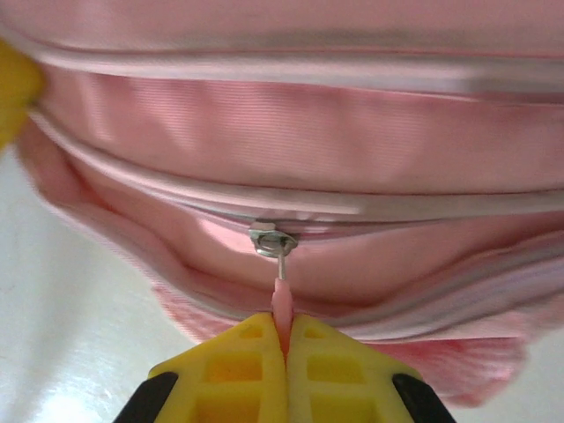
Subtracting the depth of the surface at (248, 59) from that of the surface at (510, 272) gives three centimetres.
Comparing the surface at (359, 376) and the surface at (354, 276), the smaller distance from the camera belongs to the surface at (359, 376).
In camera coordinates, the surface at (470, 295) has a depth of thirteen centimetres.
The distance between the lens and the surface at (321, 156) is eleven centimetres.
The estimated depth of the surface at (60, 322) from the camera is twenty-two centimetres.
